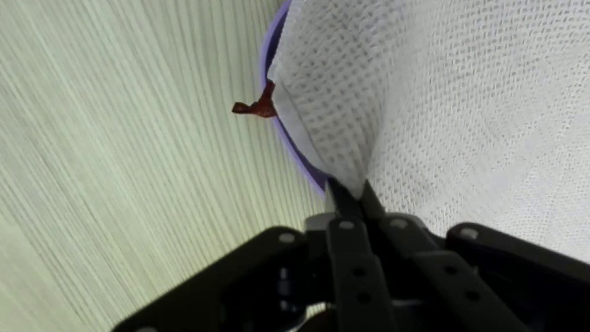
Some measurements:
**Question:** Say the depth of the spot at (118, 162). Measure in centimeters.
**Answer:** Estimated at 31.5 centimeters.

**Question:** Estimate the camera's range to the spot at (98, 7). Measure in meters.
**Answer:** Roughly 0.258 meters.

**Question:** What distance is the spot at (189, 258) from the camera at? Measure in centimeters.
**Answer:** The depth is 37.0 centimeters.

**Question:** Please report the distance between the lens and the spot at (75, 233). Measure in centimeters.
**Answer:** Roughly 34.3 centimeters.

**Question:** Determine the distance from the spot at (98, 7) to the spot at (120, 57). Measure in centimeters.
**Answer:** Around 3.3 centimeters.

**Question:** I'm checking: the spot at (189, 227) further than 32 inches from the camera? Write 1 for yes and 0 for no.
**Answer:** 0

